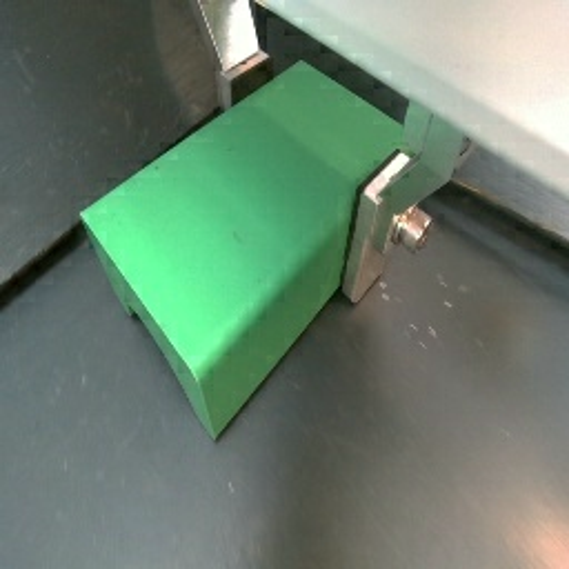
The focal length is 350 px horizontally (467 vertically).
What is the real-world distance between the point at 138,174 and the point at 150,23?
0.233 feet

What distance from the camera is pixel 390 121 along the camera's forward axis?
14.1 cm

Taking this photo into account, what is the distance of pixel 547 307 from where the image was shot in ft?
0.441

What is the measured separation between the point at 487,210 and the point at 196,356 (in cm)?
13.3

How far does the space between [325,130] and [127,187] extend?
0.076 metres

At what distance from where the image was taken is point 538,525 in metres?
0.099

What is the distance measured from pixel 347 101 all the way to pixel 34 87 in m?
0.125

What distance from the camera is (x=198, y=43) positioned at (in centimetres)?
17.4

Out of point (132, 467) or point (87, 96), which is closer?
point (132, 467)

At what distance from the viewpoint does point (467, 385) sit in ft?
0.391

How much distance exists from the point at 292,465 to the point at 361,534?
0.024 metres

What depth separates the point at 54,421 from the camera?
112 mm

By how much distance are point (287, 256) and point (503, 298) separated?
0.091m

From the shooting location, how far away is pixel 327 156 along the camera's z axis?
0.427ft

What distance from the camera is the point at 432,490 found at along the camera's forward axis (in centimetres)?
10.3

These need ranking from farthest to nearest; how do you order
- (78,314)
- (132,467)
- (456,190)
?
1. (456,190)
2. (78,314)
3. (132,467)

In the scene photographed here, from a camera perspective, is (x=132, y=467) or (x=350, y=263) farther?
(x=350, y=263)

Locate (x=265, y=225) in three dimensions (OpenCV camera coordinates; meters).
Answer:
(-0.004, -0.015, 0.113)

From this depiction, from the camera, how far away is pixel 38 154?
134mm

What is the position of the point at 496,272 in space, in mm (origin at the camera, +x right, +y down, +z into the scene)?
(90, -4, 143)

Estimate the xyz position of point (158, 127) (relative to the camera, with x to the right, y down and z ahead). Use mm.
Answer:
(-56, -56, 162)

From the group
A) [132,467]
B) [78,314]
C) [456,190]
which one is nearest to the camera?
[132,467]

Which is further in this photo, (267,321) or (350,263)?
(350,263)
